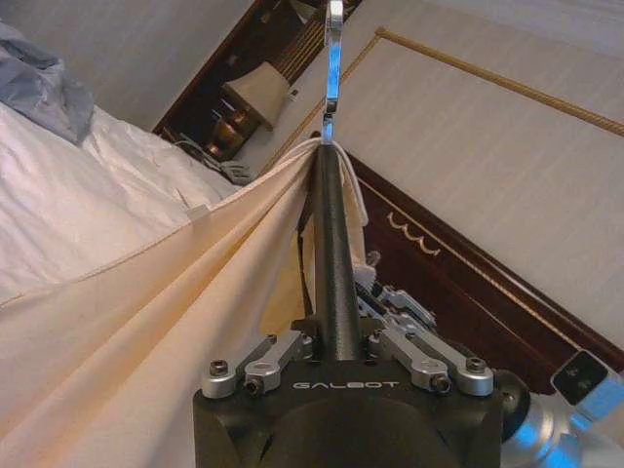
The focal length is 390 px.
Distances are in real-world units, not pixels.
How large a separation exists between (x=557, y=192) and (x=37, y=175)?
189.4 centimetres

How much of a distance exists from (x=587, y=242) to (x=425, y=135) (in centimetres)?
96.3

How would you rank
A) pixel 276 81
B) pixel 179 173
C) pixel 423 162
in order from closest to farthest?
pixel 179 173, pixel 423 162, pixel 276 81

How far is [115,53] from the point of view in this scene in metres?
3.094

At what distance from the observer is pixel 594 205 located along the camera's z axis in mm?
1624

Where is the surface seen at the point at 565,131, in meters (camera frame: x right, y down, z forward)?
(1.173, -0.505, 1.782)

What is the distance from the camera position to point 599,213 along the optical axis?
1.606m

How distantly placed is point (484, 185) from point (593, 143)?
480 mm

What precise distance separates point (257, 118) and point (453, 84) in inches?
49.26

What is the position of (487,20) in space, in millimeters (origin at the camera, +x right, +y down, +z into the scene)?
(997, -1252, 2185)

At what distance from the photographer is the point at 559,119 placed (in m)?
1.814

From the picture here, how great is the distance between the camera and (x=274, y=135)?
9.060ft

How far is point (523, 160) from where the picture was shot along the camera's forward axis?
1.833 m

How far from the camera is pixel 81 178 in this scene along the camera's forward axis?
0.785m

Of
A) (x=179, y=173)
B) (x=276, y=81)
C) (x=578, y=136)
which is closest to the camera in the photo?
(x=179, y=173)

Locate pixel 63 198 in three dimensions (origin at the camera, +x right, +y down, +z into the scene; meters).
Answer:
(-0.443, -0.072, 0.674)

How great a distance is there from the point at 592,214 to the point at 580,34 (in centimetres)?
95.3

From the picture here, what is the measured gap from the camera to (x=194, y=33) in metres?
3.360

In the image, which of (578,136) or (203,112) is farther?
(203,112)

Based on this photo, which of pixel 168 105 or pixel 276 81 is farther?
pixel 168 105

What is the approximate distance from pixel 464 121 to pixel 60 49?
292.5cm

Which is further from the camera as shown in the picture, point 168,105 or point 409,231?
point 168,105

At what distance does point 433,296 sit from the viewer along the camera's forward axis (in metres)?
1.788
